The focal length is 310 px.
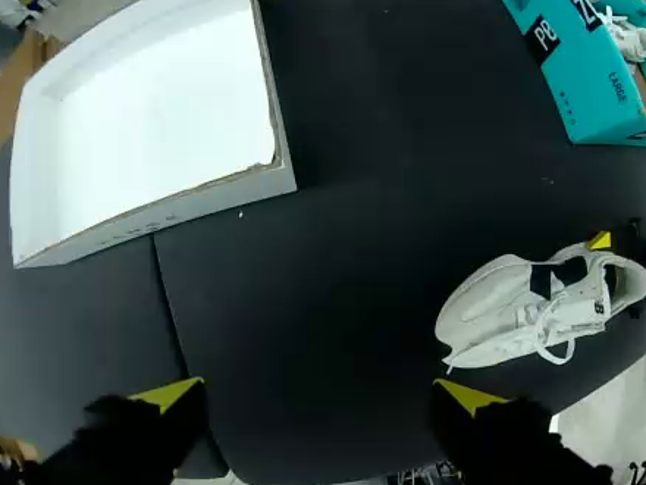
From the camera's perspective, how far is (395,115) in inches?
13.23

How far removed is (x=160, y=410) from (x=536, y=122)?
48.1 cm

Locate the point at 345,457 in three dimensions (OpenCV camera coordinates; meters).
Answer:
(0.032, 0.278, 0.332)

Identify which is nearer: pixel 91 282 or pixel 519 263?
pixel 519 263

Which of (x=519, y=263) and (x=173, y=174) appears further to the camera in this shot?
(x=173, y=174)

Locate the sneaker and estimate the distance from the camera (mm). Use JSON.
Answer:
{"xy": [542, 306], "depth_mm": 246}

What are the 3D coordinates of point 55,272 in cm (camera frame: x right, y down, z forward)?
(-42.0, 3.3, 34.9)

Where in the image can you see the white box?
(153, 218)

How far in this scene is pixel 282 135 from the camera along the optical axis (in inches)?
10.41

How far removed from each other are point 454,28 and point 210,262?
45.9 cm

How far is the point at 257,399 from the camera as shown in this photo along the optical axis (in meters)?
0.337

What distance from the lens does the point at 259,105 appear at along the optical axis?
0.340 metres

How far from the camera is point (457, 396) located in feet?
0.262

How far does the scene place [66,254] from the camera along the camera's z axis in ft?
0.971

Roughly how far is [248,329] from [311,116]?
10.08 inches

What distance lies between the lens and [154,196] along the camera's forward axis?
342 mm

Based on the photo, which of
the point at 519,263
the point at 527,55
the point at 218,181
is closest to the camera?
the point at 218,181

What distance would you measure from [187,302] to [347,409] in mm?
233

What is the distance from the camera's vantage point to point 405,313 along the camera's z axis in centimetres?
33.2
